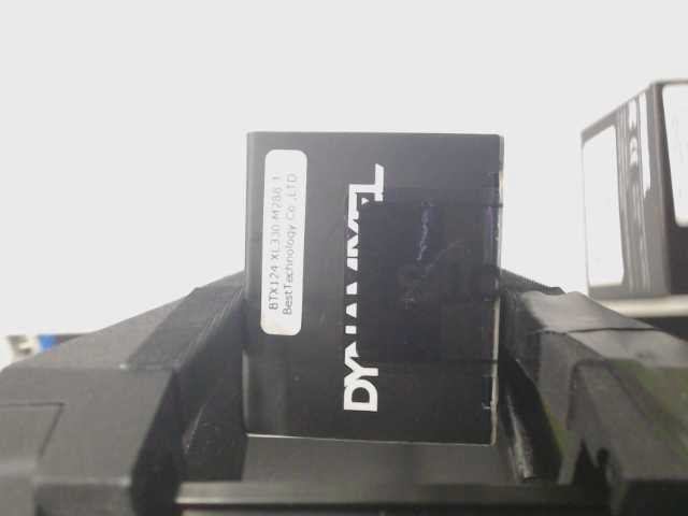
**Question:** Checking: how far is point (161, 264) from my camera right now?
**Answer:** 23.4 centimetres

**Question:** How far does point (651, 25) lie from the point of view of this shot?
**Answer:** 24.0 centimetres

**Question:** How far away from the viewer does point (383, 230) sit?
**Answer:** 13.3 centimetres

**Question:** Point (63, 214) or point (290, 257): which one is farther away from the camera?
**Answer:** Point (63, 214)

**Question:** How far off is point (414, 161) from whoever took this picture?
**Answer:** 13.2 centimetres

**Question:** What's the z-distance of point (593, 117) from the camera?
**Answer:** 23.6 centimetres

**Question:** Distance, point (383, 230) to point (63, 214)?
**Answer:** 14.8 centimetres

